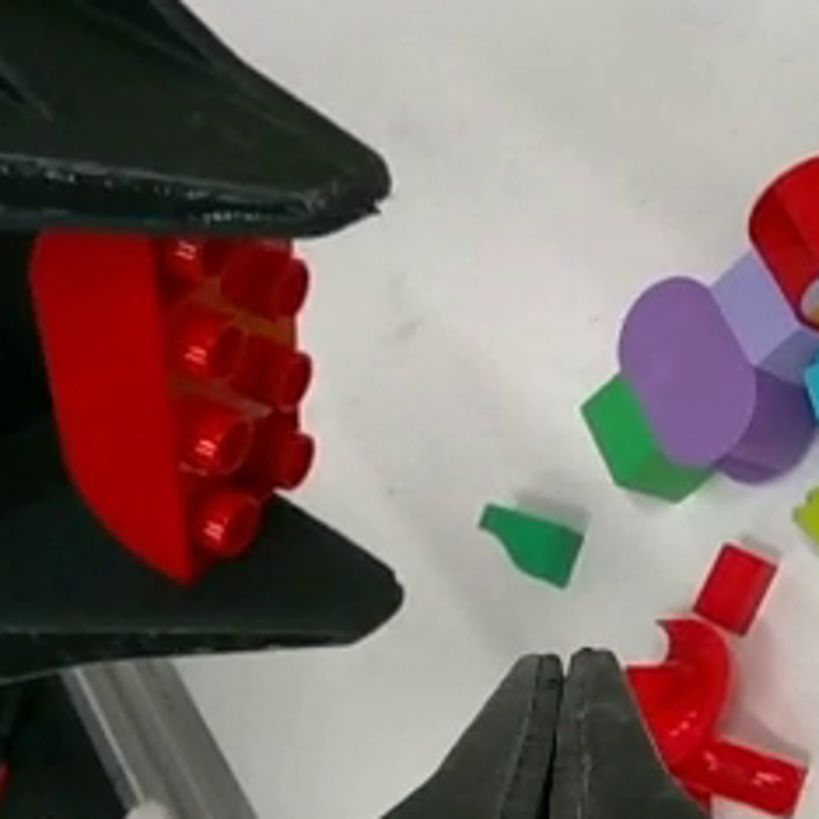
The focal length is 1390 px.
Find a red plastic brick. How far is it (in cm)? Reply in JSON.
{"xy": [173, 362], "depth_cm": 17.7}
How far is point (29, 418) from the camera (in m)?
0.234
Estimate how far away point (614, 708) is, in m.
0.122
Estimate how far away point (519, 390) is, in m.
0.493
